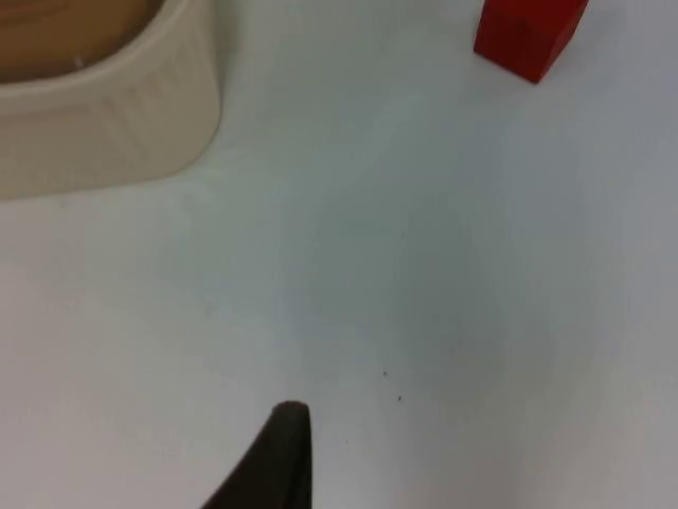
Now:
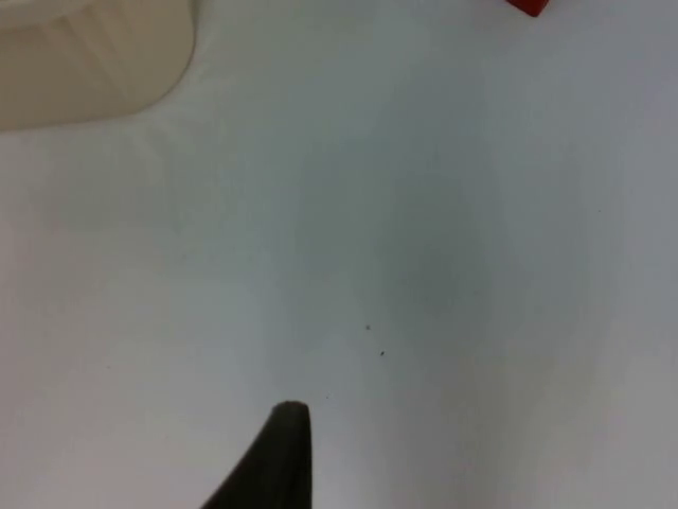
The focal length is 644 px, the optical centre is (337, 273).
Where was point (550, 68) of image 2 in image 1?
[549, 130]
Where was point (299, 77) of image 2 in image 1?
[316, 142]
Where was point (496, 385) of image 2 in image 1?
[508, 428]
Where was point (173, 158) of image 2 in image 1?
[200, 217]
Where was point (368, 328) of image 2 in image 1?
[383, 374]
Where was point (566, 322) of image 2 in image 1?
[573, 367]
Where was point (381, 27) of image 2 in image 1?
[391, 96]
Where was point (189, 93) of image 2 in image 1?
[215, 158]
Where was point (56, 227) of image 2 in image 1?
[92, 282]
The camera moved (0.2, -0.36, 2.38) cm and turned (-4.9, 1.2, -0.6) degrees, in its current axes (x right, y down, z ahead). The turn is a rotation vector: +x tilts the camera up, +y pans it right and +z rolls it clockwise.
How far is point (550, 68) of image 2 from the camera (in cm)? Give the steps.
In image 1: (549, 130)
Lens distortion: small
With the camera's turn undone = (549, 130) rotated by (4.9, -1.2, 0.6) degrees = (541, 74)
Parallax in x = 541 - 550 = -9 px, too small to triangulate
Estimated depth ≈ 39.7 cm
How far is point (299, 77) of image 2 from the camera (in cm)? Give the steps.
In image 1: (316, 142)
Lens distortion: small
With the camera's turn undone = (316, 142) rotated by (4.9, -1.2, 0.6) degrees = (304, 83)
Parallax in y = 83 - 77 = 6 px, too small to triangulate
Estimated depth ≈ 40.1 cm
